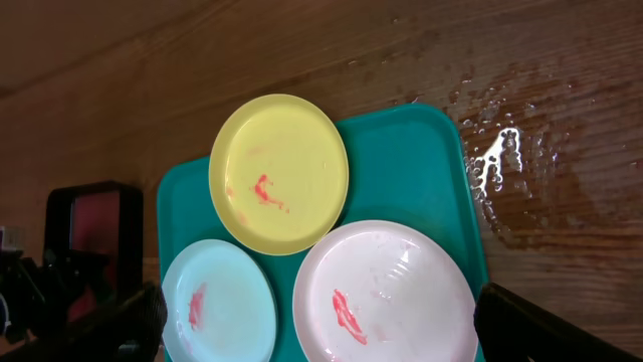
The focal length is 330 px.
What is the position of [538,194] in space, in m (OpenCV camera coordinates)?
(0.202, 0.014, 0.297)

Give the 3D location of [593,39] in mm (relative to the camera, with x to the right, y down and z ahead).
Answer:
(249, -127, 293)

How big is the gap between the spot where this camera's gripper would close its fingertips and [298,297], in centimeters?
28.3

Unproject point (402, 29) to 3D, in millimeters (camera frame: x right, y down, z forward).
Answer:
(95, -170, 368)

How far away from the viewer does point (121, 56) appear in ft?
1.89

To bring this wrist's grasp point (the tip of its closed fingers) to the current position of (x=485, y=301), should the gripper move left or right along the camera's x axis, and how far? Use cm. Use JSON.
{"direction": "right", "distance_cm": 4.6}

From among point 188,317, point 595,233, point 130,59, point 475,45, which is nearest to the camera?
point 595,233

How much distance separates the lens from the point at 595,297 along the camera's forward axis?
0.895 feet

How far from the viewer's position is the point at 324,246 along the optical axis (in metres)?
0.35

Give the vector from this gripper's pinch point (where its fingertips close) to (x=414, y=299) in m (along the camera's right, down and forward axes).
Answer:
(0.096, 0.084, 0.229)

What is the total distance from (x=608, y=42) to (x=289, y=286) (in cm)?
39.5

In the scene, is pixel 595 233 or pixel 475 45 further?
pixel 475 45

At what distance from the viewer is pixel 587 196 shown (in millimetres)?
282

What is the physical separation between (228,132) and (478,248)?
30.8cm

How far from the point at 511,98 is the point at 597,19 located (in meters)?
0.10

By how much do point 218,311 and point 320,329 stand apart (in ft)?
0.49

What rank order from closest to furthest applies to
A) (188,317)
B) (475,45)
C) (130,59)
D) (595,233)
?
(595,233) → (475,45) → (188,317) → (130,59)

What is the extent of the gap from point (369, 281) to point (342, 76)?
237 millimetres

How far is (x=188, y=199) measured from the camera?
466 millimetres

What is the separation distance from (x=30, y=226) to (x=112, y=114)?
0.30m

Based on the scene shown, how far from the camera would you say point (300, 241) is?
376mm

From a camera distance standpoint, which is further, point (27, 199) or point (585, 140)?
point (27, 199)

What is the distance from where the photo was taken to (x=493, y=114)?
1.048ft

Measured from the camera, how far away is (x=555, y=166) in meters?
0.29

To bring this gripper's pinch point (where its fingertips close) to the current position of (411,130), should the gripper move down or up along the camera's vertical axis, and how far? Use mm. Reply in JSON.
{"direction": "up", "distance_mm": 87}

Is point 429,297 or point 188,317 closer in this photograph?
point 429,297

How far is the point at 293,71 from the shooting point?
0.42 metres
